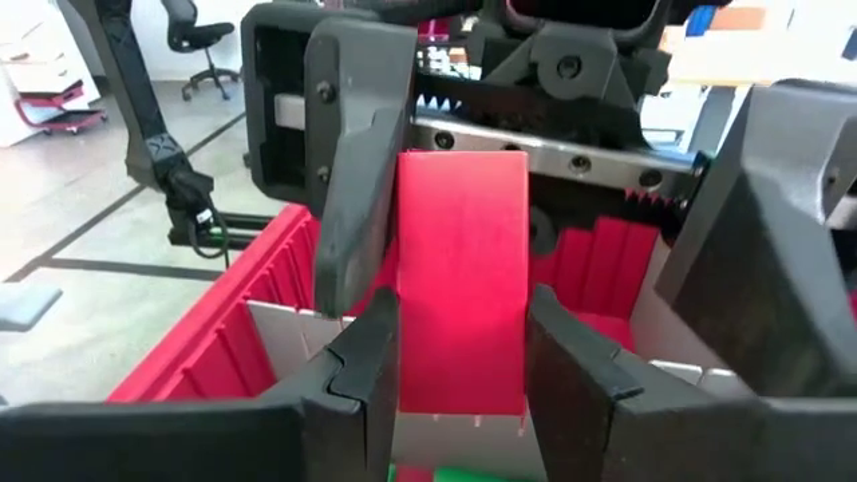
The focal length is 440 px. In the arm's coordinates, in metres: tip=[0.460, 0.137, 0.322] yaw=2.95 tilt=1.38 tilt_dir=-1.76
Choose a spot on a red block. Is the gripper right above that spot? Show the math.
Red block: at (462, 295)
Where the gripper would land: (468, 314)
Gap right in the picture: about -0.001 m
Gap up in the picture: about 0.000 m
Picture right, in the arm's axes = (cos(yaw), sin(yaw)) = (cos(2.95), sin(2.95)) = (-0.982, 0.190)
Picture up, in the arm's axes = (-sin(yaw), cos(yaw)) = (-0.190, -0.982)
Move = gap right * picture right + gap up * picture up = -0.001 * (-0.982, 0.190) + 0.000 * (-0.190, -0.982) = (0.001, 0.000) m
New position = tip + move = (0.460, 0.137) + (0.001, 0.000) = (0.461, 0.137) m
Distance to move = sqrt(0.001^2 + 0.000^2) = 0.001 m
Lined up (within 0.02 m)? 0.001 < 0.02, so yes
